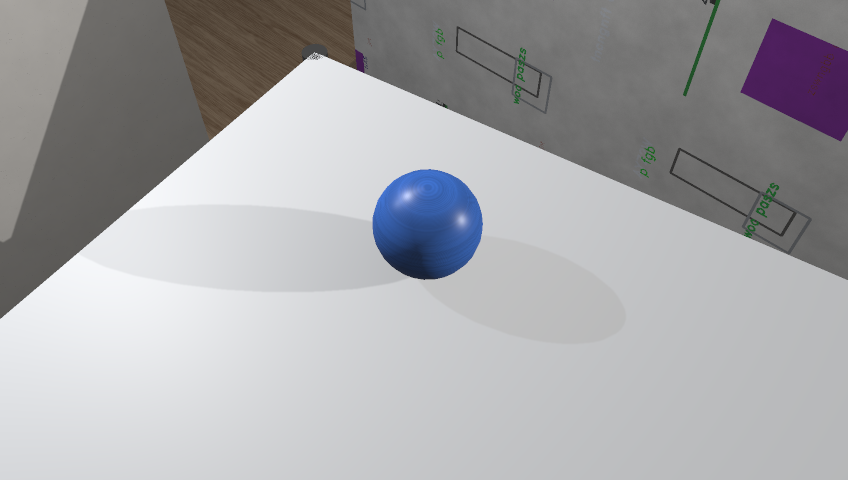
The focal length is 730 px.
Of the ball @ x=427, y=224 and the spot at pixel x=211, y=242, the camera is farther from the spot at pixel x=211, y=242.
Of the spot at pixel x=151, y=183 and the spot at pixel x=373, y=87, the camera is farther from the spot at pixel x=151, y=183.
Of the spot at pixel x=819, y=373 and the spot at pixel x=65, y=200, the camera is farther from the spot at pixel x=65, y=200.
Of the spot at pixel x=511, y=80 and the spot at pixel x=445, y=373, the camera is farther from the spot at pixel x=511, y=80.
